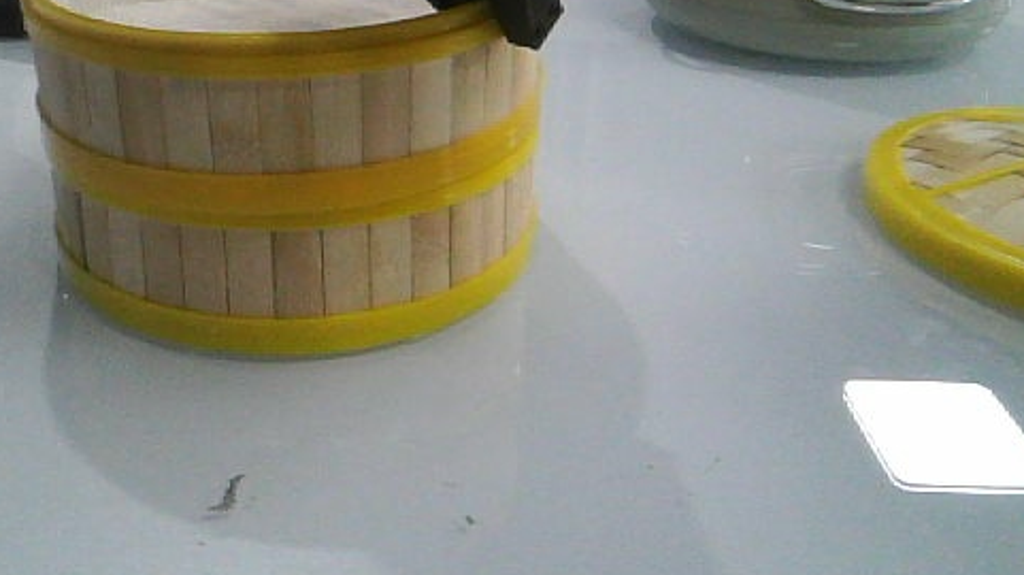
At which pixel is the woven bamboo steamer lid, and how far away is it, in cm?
(963, 188), 47.4 cm
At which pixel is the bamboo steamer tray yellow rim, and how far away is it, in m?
(271, 56), 0.351 m
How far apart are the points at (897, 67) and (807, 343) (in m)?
0.349
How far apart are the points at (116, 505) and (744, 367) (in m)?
0.236
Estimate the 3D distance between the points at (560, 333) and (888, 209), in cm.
17.6
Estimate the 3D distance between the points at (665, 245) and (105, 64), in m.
0.269
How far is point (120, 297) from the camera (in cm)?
41.2
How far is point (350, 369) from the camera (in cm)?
40.0
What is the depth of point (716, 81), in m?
0.686
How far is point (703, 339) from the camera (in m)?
0.416
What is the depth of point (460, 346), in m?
0.415
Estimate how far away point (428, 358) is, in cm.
40.6
